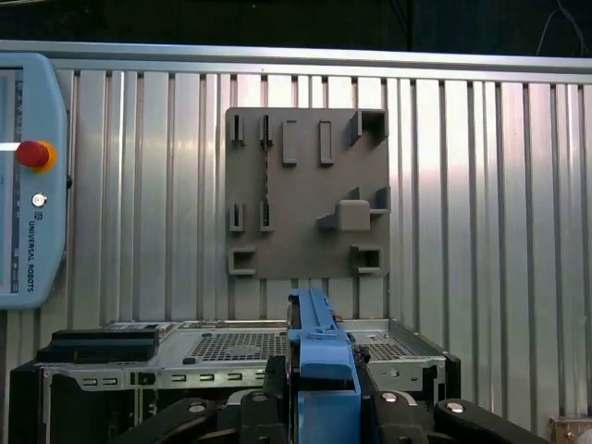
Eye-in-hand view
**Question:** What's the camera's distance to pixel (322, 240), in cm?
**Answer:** That's 46.5 cm.

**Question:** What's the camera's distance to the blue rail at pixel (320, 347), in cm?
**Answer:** That's 13.0 cm.

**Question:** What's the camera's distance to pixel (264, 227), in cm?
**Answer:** That's 43.6 cm.

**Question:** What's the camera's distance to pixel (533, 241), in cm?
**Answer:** That's 48.8 cm.

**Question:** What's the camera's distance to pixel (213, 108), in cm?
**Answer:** That's 46.8 cm.

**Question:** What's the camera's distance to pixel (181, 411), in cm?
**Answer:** That's 10.2 cm.

